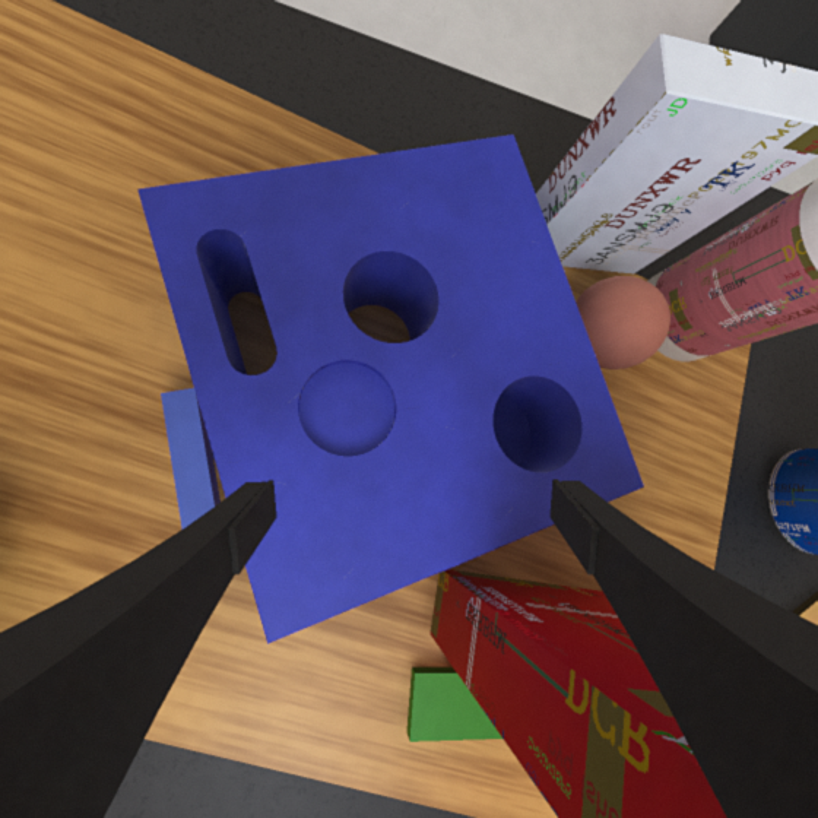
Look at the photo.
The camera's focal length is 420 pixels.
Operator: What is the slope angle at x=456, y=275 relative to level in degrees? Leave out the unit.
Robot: 0
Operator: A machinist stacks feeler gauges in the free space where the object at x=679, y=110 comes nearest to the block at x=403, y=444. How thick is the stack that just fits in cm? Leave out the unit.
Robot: 1.7
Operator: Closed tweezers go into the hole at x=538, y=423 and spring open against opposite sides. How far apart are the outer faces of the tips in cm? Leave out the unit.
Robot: 4.6
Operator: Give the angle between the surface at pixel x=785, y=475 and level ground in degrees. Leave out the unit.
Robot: 90
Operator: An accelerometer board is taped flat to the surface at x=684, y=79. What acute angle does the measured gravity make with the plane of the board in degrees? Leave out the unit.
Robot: 90
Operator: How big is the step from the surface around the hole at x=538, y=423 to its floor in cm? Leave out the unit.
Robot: 5.1
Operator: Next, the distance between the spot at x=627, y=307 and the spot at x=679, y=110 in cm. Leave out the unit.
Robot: 9.3
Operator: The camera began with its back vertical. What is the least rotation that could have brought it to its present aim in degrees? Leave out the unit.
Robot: 75
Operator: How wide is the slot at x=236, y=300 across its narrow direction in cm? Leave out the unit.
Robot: 2.0
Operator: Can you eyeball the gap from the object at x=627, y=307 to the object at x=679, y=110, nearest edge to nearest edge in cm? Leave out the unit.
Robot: 2.2
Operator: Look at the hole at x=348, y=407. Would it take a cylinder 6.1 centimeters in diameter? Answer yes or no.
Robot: No
